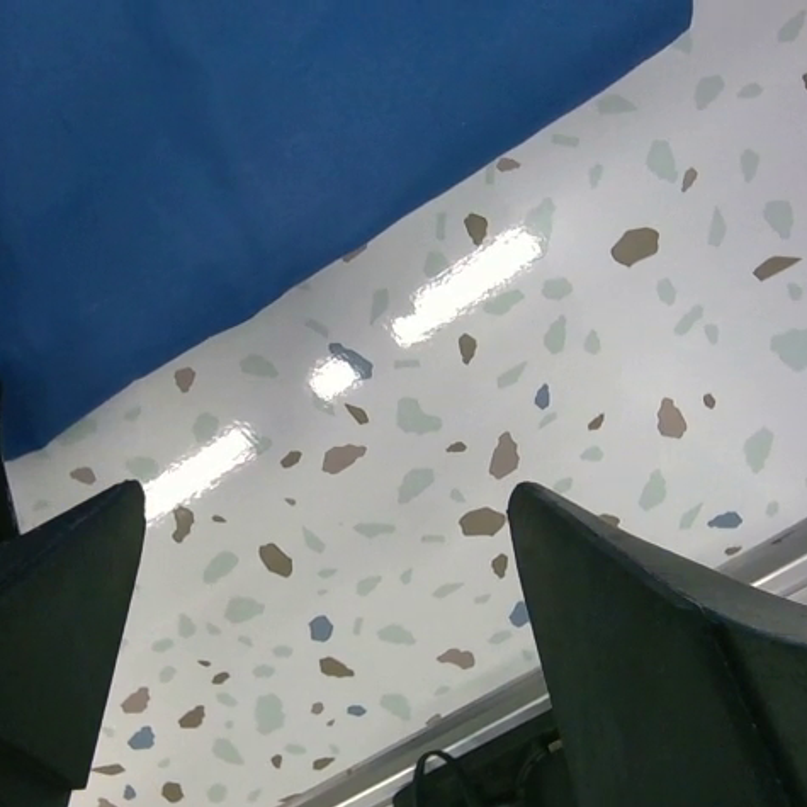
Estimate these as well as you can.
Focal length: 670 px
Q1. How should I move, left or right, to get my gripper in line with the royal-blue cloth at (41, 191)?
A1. Left!

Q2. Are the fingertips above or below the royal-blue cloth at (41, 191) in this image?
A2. Below.

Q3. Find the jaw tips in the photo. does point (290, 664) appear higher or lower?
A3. Lower.

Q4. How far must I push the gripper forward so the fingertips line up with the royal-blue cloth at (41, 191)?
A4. 5.3 inches forward.

